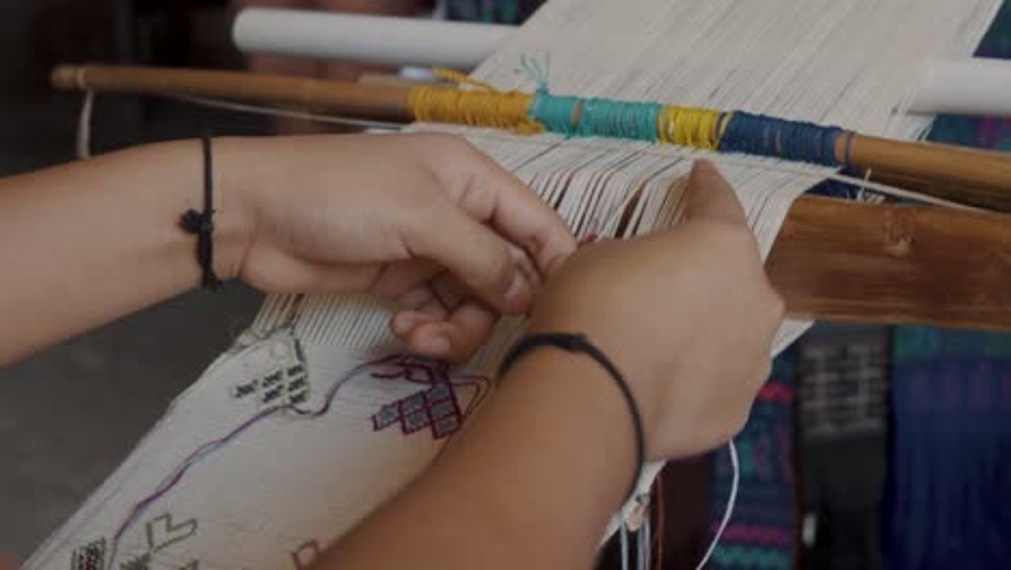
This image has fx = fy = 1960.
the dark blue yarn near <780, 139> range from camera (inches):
31.5
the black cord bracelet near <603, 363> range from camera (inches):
24.4
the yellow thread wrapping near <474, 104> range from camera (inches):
34.3
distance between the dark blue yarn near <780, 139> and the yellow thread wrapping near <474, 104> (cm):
14.6
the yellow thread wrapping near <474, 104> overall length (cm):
6.0
